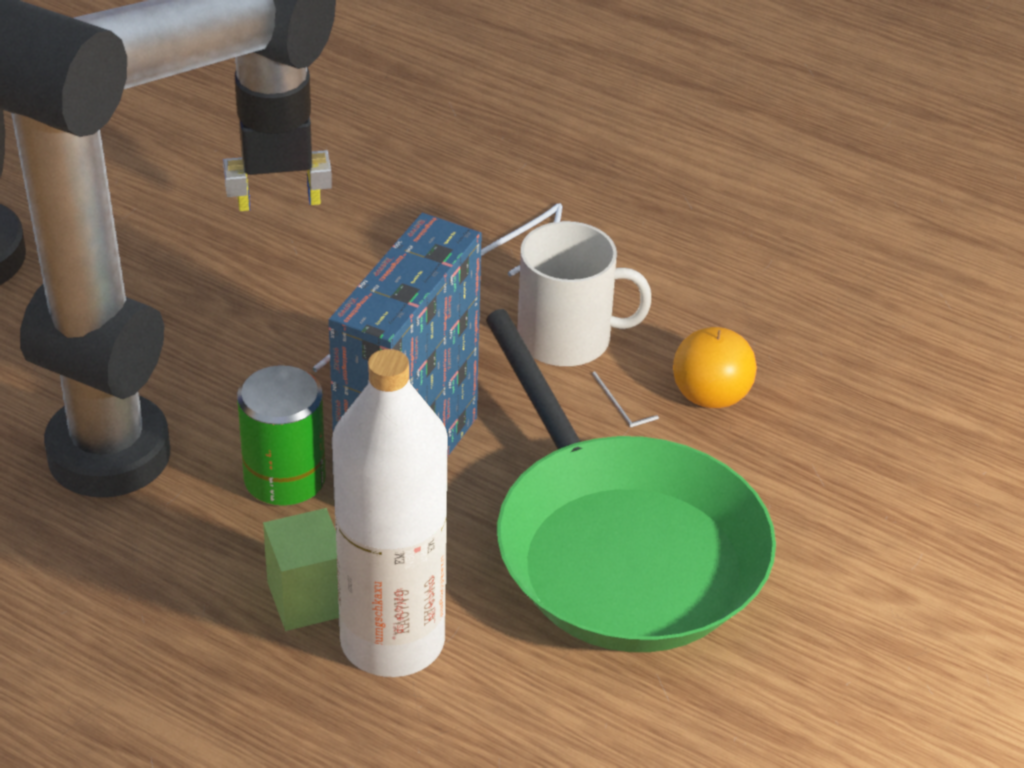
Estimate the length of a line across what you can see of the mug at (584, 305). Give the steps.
Actual span ≈ 13.3 cm
Opposite edges: (584, 224), (584, 362)
Span in the image = 362 − 224 = 138 px
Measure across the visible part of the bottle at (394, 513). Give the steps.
Actual span ≈ 8.6 cm
Opposite edges: (335, 513), (445, 513)
Span in the image = 445 − 335 = 110 px
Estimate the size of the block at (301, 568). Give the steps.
Actual span ≈ 9.4 cm
Opposite edges: (298, 514), (306, 625)
Span in the image = √((306 − 298)² + (625 − 514)²) = 111 px
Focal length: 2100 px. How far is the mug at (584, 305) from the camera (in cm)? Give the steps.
Depth = focal length × actual span ÷ span in the image = 2100 × 13.3 ÷ 138 = 202.4 cm
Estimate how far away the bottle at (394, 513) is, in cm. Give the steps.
Depth = focal length × actual span ÷ span in the image = 2100 × 8.6 ÷ 110 = 164.2 cm
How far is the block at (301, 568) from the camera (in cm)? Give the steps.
Depth = focal length × actual span ÷ span in the image = 2100 × 9.4 ÷ 111 = 177.8 cm
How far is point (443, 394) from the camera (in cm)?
186.5
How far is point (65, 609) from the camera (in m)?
1.78
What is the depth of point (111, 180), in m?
2.22
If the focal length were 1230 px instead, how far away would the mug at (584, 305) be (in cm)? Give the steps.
Depth = focal length × actual span ÷ span in the image = 1230 × 13.3 ÷ 138 = 118.5 cm
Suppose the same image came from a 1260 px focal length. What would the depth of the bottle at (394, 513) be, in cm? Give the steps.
Depth = focal length × actual span ÷ span in the image = 1260 × 8.6 ÷ 110 = 98.5 cm
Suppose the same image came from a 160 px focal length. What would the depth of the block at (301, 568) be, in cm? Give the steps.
Depth = focal length × actual span ÷ span in the image = 160 × 9.4 ÷ 111 = 13.5 cm
